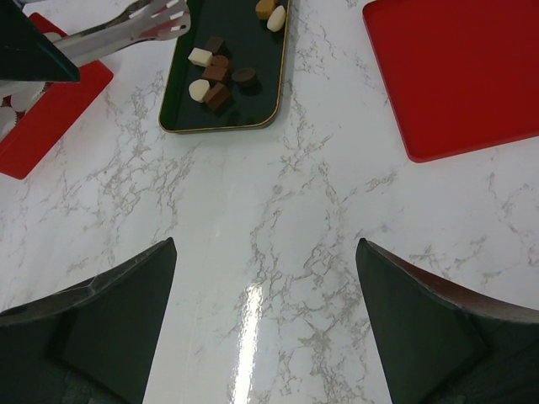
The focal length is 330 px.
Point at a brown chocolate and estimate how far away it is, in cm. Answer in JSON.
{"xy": [216, 97], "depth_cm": 46.1}
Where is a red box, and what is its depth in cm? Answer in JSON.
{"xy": [42, 126], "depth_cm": 53.1}
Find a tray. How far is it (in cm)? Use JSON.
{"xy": [257, 48], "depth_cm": 49.3}
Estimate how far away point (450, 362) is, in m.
0.07
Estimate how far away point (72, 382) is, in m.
0.07
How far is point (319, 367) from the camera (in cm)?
33.6
